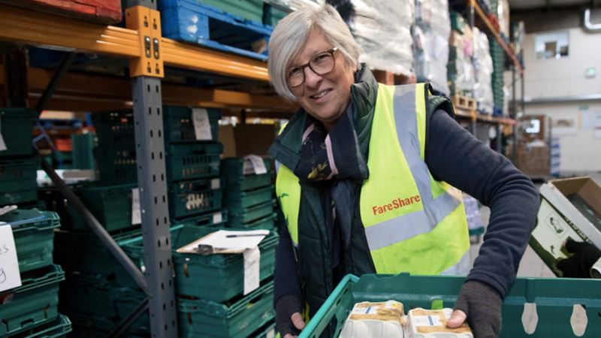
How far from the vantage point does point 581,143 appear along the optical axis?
1510 cm

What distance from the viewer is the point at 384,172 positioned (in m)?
1.29

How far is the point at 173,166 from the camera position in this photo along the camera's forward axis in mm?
2734

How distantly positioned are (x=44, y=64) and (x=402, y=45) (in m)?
2.59

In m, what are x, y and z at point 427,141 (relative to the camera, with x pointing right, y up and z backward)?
(0.38, 0.08, -1.26)

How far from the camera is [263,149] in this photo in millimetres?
4336

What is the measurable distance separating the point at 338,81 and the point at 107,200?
5.38 ft

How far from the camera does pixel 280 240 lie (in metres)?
1.55

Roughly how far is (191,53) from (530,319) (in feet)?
5.69

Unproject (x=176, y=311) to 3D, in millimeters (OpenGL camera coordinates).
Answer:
(-606, -698, -2064)

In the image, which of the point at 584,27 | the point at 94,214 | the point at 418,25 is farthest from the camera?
the point at 584,27

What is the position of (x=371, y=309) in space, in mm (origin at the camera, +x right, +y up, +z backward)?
(146, -288, -865)

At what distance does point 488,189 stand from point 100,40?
1.47 meters

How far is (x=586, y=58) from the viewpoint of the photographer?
48.5 ft

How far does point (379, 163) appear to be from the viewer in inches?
51.3

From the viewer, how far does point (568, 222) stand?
169cm

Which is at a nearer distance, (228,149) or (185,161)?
(185,161)

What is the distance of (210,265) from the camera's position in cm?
201

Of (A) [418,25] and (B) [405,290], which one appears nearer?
(B) [405,290]

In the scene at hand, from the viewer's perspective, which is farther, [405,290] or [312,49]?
[312,49]

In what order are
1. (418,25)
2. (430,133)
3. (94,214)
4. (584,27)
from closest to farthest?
(430,133), (94,214), (418,25), (584,27)

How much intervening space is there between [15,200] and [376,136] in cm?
172

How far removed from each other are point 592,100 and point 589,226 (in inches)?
637
